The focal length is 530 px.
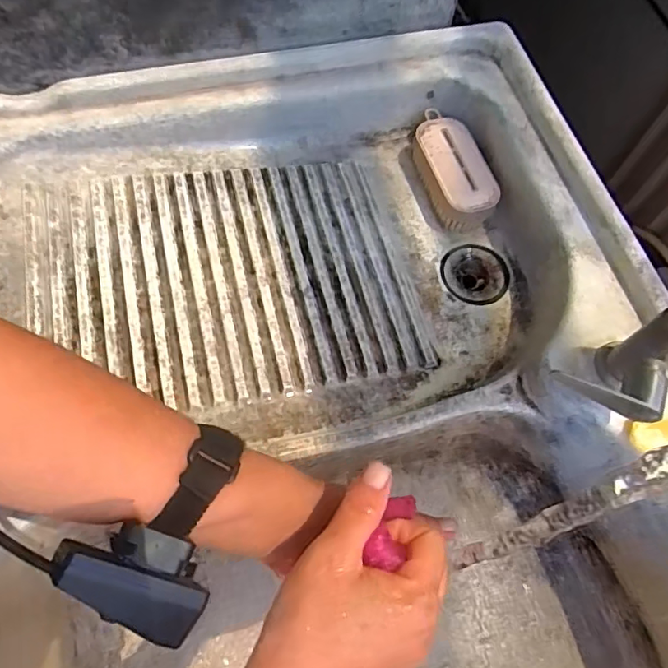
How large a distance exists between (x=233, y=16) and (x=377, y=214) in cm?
22.6

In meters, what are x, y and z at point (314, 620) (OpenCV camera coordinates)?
(-0.008, 0.124, 0.227)

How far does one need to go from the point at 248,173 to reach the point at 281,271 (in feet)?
0.393

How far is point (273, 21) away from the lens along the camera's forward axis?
49.9cm

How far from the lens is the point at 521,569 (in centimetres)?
51.8

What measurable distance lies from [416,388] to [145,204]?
0.990 ft

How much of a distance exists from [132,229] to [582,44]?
126.6 cm

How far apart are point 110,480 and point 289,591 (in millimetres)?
96

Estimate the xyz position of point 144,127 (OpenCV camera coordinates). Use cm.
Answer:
(-18.2, -19.9, 50.6)

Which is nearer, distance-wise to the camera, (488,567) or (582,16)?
(488,567)

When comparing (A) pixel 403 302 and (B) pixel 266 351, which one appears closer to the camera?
(B) pixel 266 351

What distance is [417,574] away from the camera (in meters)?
0.248

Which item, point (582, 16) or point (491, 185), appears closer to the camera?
point (491, 185)

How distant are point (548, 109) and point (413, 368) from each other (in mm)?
282

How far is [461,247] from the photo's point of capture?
54.7 centimetres

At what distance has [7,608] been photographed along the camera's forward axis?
36.0cm

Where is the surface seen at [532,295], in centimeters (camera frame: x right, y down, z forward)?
(19.2, -3.7, 51.1)

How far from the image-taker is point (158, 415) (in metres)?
0.265

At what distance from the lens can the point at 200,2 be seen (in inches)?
18.32

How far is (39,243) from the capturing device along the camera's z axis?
0.455 metres

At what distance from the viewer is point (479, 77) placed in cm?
54.5
